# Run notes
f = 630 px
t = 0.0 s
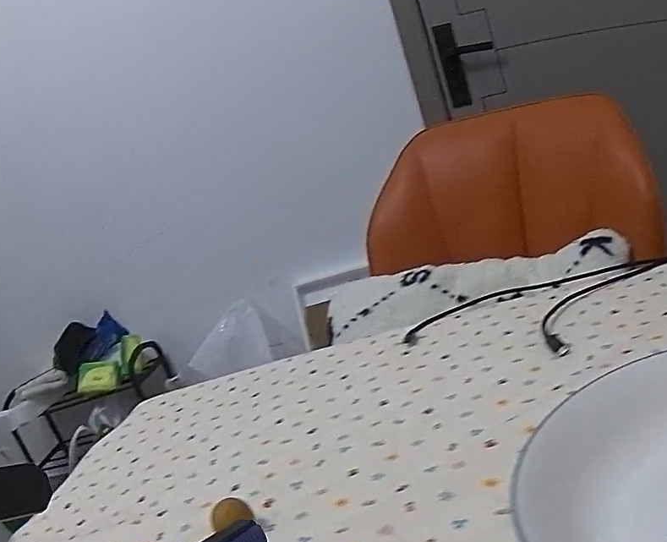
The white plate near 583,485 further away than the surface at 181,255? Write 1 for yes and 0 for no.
0
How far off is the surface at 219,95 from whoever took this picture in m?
1.8 metres.
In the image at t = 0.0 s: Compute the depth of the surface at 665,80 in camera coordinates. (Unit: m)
Close to 1.5 metres.
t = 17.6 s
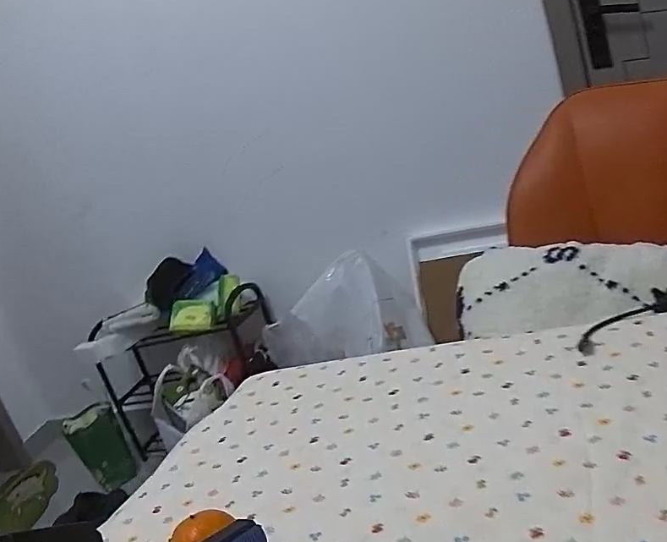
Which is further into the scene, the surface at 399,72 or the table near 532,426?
Probably the surface at 399,72.
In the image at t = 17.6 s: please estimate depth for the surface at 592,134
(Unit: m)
The camera is 0.8 metres from the surface at 592,134.
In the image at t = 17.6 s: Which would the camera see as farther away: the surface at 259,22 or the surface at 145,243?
The surface at 145,243, I'd say.
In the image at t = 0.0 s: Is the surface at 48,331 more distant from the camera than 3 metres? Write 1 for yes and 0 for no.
0
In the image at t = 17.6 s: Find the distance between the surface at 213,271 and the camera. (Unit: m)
Estimated at 2.0 metres.
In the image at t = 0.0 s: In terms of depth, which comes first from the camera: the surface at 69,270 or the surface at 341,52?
The surface at 341,52 is nearer.
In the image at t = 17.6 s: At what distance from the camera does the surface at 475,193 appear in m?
Around 1.7 metres.
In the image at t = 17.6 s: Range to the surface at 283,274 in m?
It's roughly 2.0 metres from the lens.
